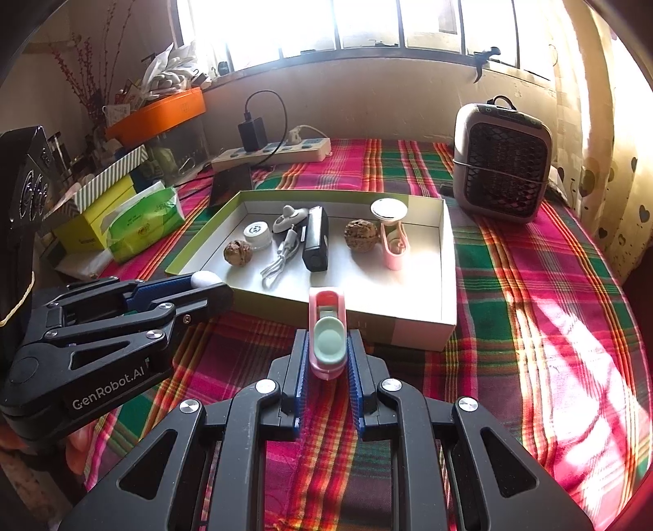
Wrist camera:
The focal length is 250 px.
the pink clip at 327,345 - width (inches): 0.6
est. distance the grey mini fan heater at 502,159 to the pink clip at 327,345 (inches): 10.0
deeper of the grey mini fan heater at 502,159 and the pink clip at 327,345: grey mini fan heater
